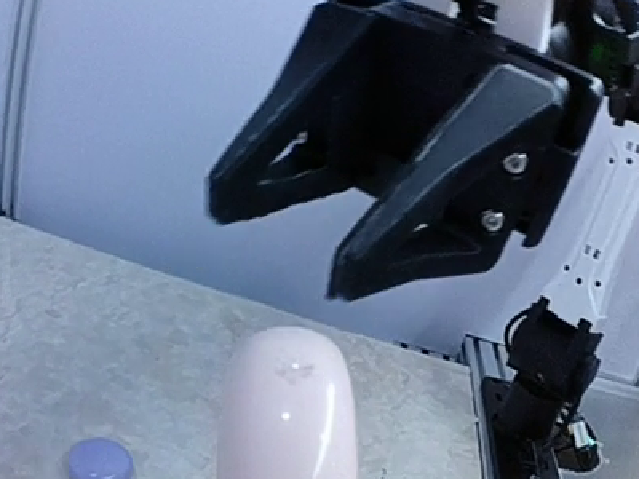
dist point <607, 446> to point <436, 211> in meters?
0.586
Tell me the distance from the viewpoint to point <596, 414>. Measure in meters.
0.632
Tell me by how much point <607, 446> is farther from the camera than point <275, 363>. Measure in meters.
0.486
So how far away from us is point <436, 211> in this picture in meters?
0.133
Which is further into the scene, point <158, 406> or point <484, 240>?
point <158, 406>
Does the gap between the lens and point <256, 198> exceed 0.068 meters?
Yes
